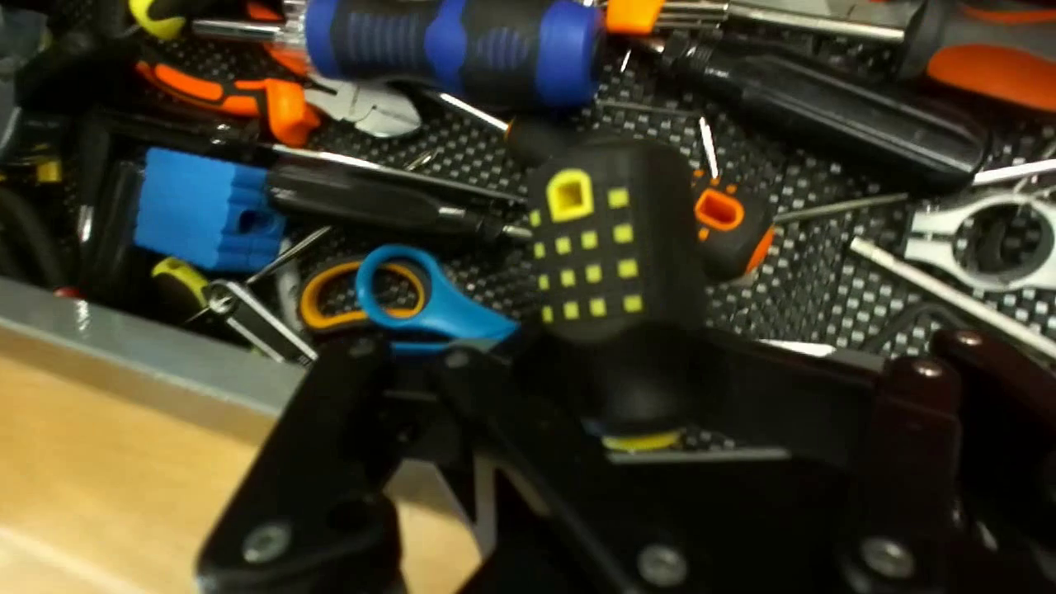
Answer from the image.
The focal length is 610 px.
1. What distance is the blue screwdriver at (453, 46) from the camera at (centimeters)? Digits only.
22.2
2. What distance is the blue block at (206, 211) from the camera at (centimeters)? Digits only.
27.6
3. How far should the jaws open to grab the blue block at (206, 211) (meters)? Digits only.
0.049
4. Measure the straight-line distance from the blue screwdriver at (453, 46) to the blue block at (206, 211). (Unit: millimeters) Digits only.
141
